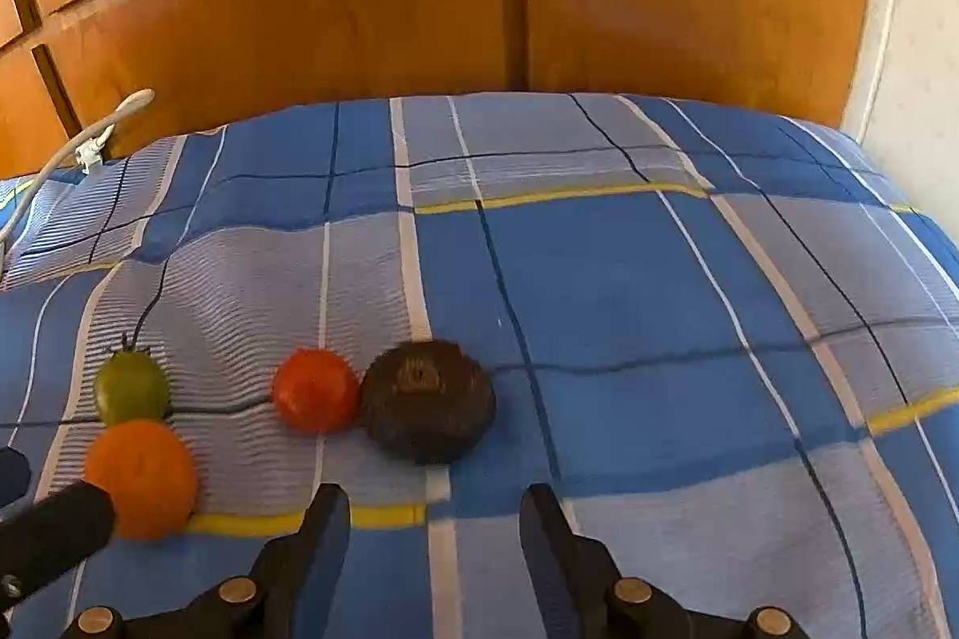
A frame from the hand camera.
Which object is physically narrower, the dark round fruit at (428, 403) or the red tomato at (316, 388)?
A. the red tomato
B. the dark round fruit
A
Measured from the camera's view, what's the offset of the orange fruit at (139, 461) from the dark round fruit at (428, 403) in left/right, up/down and forward/back?
A. right 8.9 centimeters, down 1.8 centimeters, back 1.5 centimeters
B. left 8.9 centimeters, down 1.8 centimeters, back 1.5 centimeters
B
If the robot picked up the red tomato at (316, 388), which horizontal direction would it need to carry it to reach the green fruit at (130, 388)?
A. left
B. right
A
